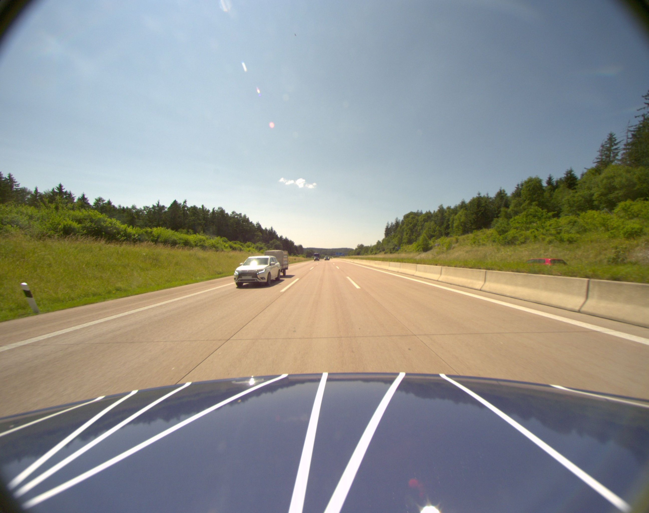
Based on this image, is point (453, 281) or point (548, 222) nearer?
point (453, 281)

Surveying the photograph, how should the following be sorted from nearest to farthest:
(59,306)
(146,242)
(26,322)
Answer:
(26,322) < (59,306) < (146,242)

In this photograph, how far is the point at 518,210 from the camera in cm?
6055

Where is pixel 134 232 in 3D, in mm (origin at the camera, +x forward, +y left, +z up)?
(23652, 19875, 2779)

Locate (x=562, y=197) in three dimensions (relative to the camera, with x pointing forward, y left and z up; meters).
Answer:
(50.11, -52.03, 13.61)

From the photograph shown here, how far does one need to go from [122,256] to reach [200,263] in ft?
26.2

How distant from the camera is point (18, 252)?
11407mm

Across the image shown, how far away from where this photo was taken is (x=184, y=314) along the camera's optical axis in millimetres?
6992

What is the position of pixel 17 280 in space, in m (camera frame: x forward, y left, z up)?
(10.05, 13.60, -0.94)

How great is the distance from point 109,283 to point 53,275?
2.13 m

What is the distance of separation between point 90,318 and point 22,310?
433 centimetres

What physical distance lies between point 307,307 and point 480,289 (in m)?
6.99

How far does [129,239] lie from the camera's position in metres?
22.9

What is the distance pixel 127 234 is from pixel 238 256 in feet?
51.1

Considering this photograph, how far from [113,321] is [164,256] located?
1763 centimetres

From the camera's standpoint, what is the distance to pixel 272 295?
32.8 feet

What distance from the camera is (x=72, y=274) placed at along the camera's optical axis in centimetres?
1175

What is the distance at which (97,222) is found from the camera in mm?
20967

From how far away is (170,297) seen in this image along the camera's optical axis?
1032 cm

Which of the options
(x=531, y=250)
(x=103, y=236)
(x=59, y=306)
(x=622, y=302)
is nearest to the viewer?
(x=622, y=302)

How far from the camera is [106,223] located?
21.7 meters

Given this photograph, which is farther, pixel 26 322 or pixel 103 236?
pixel 103 236

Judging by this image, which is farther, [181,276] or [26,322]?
[181,276]
